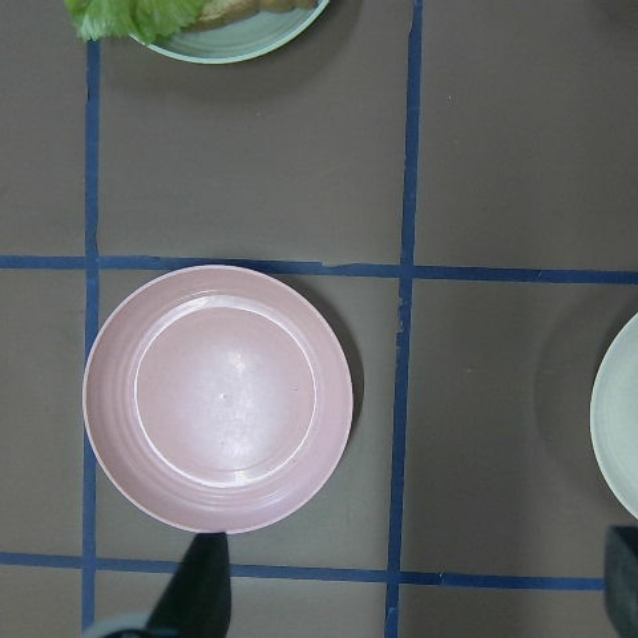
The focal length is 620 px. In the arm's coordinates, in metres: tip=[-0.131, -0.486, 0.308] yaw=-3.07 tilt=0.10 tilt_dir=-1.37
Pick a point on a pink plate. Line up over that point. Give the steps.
Pink plate: at (218, 388)
Going straight down, the gripper lands at: (390, 388)
Gap right in the image: about -0.135 m
Gap up in the image: about 0.004 m
Image right, in the arm's axes = (cos(yaw), sin(yaw)) = (cos(-3.07), sin(-3.07)) = (-0.997, -0.072)
Image up, in the arm's axes = (-sin(yaw), cos(yaw)) = (0.072, -0.997)
Move = gap right * image right + gap up * image up = -0.135 * (-0.997, -0.072) + 0.004 * (0.072, -0.997) = (0.135, 0.006) m
Target = tip + move = (-0.131, -0.486) + (0.135, 0.006) = (0.004, -0.480) m
Distance to move = sqrt(0.135^2 + 0.006^2) = 0.135 m
Lined up to begin with (within 0.02 m)? 0.135 >= 0.02, so no
